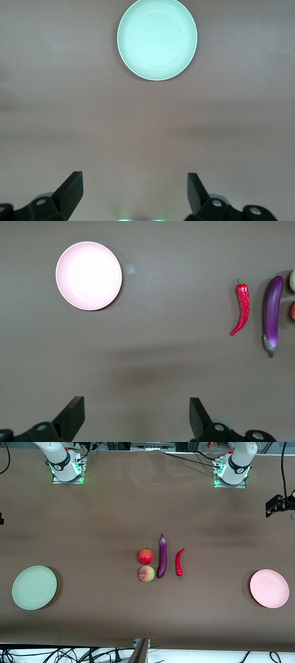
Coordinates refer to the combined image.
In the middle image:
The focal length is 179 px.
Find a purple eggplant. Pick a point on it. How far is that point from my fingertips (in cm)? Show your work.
Where the fingertips would meet: pixel (137, 400), depth ≈ 16.4 cm
Purple eggplant: pixel (271, 316), depth ≈ 52.9 cm
Forward = object depth − fingertip depth = 52.9 − 16.4 = 36.5 cm
Right of the fingertips ≈ 37.7 cm
Down from the fingertips ≈ -11.4 cm
Straight-line distance = √(forward² + right² + down²) = √(36.5² + 37.7² + (-11.4)²) = 53.7 cm
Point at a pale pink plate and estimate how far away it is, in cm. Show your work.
Location: (88, 275)
Edge pixels: (64, 251), (113, 300)
Size in pixels = √((113 − 64)² + (300 − 251)²) = 69 px
Actual size ≈ 19.9 cm
Distance from the camera = focal length × actual size / size in pixels = 179 × 19.9 / 69 = 51.6 cm
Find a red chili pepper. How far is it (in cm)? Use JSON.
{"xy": [242, 306], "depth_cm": 54.1}
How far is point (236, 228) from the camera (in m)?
0.520
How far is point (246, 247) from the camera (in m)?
0.527
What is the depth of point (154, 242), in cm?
53.1
